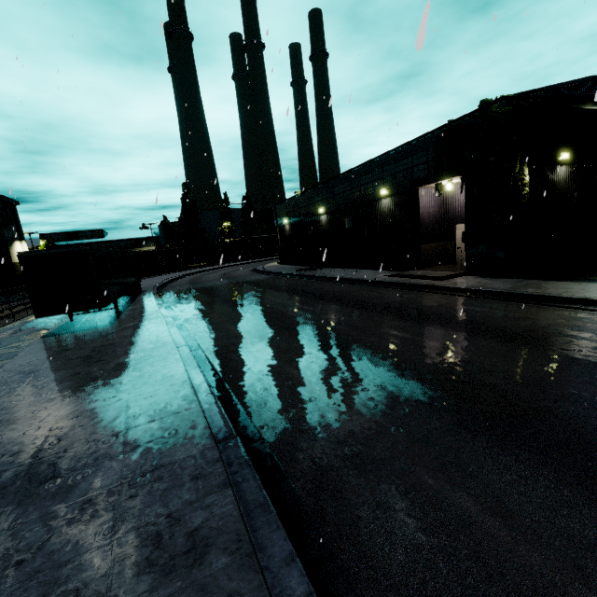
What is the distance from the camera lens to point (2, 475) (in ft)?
14.3

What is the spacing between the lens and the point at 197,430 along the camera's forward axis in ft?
16.1

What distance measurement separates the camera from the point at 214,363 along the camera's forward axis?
8.48 m

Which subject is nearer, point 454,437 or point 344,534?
point 344,534

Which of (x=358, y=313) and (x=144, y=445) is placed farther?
(x=358, y=313)

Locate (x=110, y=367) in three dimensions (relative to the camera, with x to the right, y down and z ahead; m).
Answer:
(-5.28, 1.93, 8.39)

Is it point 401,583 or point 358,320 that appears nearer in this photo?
point 401,583

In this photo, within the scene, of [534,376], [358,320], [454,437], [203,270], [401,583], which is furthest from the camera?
[203,270]

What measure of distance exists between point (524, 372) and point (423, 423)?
9.28 ft

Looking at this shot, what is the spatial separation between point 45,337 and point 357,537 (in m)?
15.5

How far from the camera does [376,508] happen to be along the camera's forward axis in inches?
135

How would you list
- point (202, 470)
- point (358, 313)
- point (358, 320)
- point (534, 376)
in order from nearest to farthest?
1. point (202, 470)
2. point (534, 376)
3. point (358, 320)
4. point (358, 313)

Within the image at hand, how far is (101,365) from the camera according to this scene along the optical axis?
340 inches

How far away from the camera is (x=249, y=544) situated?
9.57ft

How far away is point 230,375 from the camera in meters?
7.53

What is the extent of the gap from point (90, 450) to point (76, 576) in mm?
2248

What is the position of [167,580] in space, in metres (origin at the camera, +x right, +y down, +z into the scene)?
(-1.18, 2.53, 2.68)

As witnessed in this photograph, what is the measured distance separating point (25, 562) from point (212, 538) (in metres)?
1.88

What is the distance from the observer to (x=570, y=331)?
7750mm

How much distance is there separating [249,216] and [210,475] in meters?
76.7

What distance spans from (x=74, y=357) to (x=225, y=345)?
15.9ft

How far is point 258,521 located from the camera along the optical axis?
3.12 meters

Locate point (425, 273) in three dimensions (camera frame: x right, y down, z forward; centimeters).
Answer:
(717, -139, 1681)
